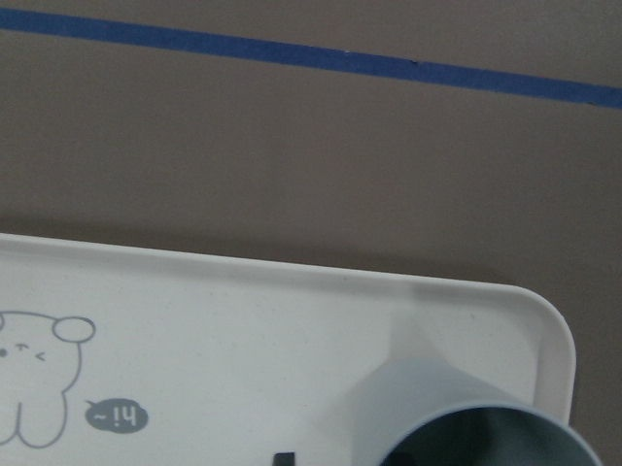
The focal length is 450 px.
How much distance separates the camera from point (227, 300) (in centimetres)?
20.7

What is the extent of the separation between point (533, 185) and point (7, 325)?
252 mm

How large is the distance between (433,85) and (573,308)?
0.12 metres

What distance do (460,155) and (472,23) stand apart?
63mm

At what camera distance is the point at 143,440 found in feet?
0.68

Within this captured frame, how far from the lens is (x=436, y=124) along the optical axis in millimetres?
213

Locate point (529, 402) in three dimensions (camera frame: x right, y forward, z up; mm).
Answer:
(103, 213, -79)

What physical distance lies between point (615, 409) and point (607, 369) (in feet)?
0.07

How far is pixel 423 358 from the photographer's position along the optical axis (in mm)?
211

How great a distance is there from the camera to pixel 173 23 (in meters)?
0.21

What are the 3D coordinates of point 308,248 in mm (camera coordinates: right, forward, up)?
(-1, 211, -6)

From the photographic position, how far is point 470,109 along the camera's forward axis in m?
0.21

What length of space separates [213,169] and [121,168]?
4.2 centimetres

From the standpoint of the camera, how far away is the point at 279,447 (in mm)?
209

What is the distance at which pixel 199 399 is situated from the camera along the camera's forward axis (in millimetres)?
208

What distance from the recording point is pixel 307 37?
211 mm

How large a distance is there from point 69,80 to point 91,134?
0.089ft

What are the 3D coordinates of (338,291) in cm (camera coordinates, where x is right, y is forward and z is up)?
(1.3, 20.9, -2.6)
